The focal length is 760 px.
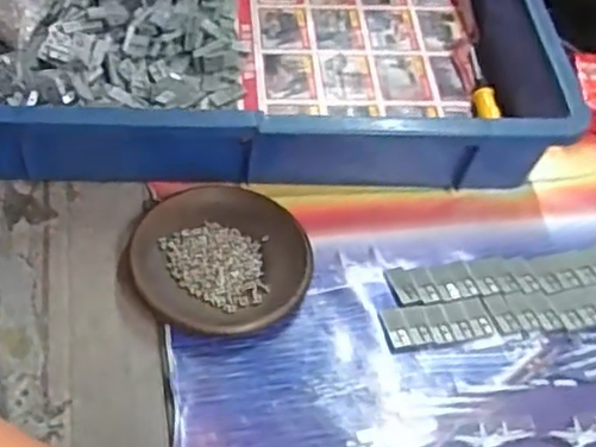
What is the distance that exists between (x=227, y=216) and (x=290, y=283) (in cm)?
6.5

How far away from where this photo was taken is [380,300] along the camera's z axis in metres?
0.495

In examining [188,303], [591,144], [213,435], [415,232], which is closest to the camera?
[213,435]

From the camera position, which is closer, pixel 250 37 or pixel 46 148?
pixel 46 148

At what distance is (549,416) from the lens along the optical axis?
457mm

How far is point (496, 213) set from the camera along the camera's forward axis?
1.803 feet

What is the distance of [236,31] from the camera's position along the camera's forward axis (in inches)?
25.07

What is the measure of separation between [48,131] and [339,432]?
255 millimetres

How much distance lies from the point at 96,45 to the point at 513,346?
0.352 meters

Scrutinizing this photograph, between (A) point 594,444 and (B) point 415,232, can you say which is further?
(B) point 415,232

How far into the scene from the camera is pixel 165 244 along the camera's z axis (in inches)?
19.16

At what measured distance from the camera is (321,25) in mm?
659

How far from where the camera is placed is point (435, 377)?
0.463 meters

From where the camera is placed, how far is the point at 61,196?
51.5cm

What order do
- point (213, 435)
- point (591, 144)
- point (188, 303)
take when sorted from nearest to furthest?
point (213, 435) < point (188, 303) < point (591, 144)

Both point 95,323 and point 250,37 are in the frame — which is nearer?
point 95,323

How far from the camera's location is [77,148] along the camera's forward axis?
1.578 feet

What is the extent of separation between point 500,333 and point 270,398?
6.03 inches

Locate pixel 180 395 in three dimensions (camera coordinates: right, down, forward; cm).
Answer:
(-6.9, 10.0, 43.0)

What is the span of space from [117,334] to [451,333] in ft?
0.681

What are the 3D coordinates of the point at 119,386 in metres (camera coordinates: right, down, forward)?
(-0.105, 0.096, 0.430)

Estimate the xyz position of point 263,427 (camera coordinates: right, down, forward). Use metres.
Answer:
(-0.021, 0.117, 0.428)

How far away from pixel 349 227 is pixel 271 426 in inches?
6.18
